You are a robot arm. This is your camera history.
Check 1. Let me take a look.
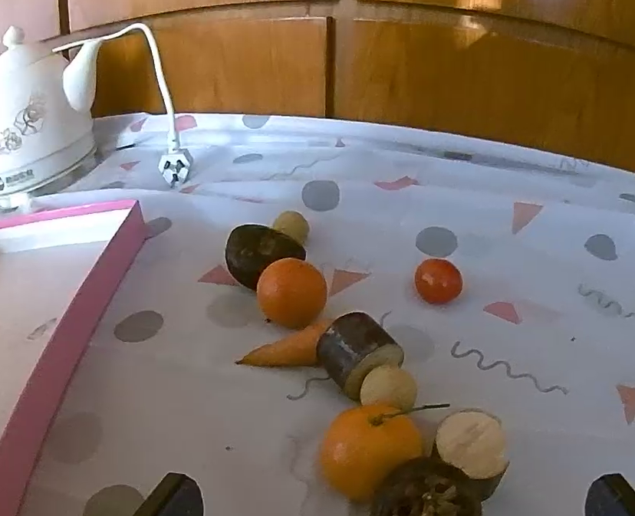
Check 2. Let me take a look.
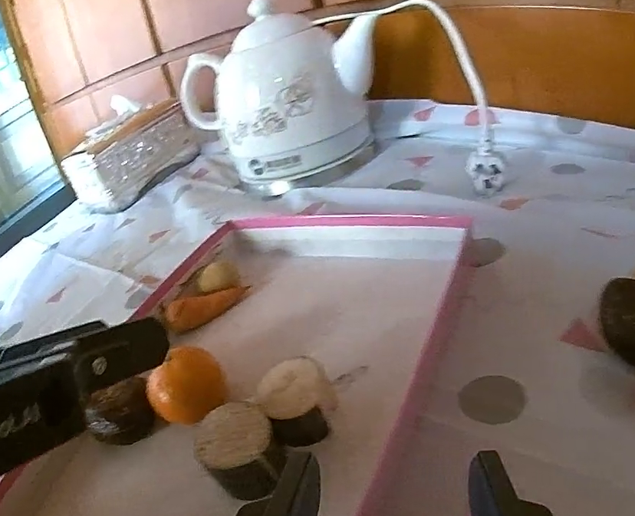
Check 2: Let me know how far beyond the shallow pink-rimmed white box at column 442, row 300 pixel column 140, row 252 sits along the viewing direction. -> 23.8 centimeters
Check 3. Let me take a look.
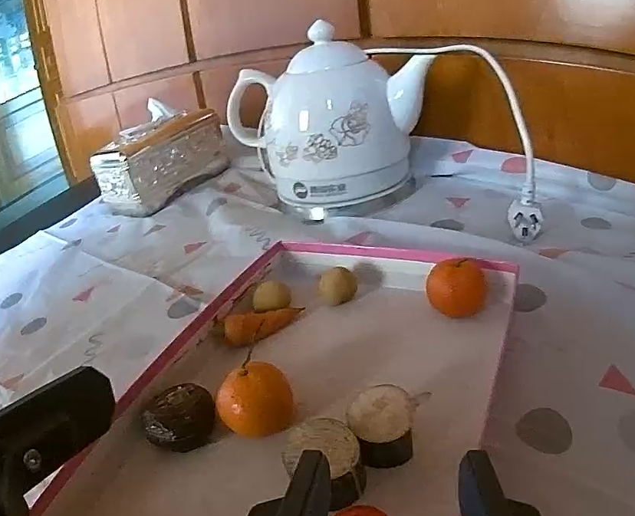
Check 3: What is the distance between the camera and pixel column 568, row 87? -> 42.2 centimeters
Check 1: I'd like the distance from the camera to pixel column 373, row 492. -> 16.3 centimeters
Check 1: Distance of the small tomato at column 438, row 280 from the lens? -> 28.0 centimeters
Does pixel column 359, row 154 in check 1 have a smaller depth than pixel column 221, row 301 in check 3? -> no
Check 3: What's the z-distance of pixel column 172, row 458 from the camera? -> 23.4 centimeters
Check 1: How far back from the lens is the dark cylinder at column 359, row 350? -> 20.9 centimeters
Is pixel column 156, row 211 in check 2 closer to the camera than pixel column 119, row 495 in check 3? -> no
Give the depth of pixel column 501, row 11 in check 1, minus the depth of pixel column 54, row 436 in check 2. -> 32.7 centimeters
